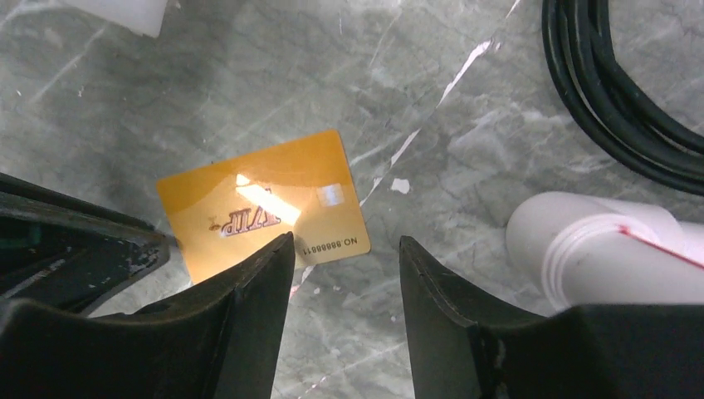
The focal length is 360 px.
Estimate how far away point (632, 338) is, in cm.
3.1
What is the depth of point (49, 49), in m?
0.151
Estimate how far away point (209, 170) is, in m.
0.155
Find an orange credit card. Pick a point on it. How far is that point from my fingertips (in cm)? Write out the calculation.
Where the fingertips would meet: at (344, 243), depth: about 14.9 cm
Orange credit card: at (275, 191), depth: about 15.4 cm
Forward = object depth - fingertip depth = 15.4 - 14.9 = 0.5 cm
Right of the fingertips: about -3.0 cm
Down from the fingertips: about -2.1 cm
Total distance = sqrt(forward^2 + right^2 + down^2) = sqrt(0.5^2 + (-3.0)^2 + (-2.1)^2) = 3.7 cm
